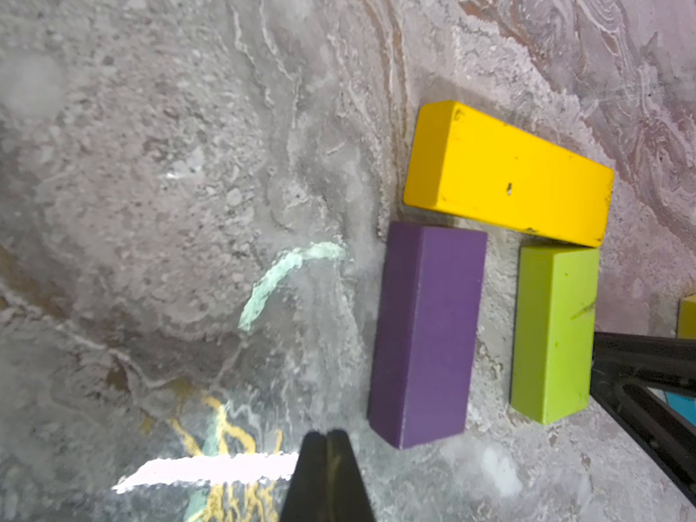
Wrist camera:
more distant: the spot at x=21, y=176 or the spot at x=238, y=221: spot at x=238, y=221
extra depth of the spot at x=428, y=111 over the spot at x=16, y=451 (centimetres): 3.9
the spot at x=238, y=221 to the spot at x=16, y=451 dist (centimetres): 6.4
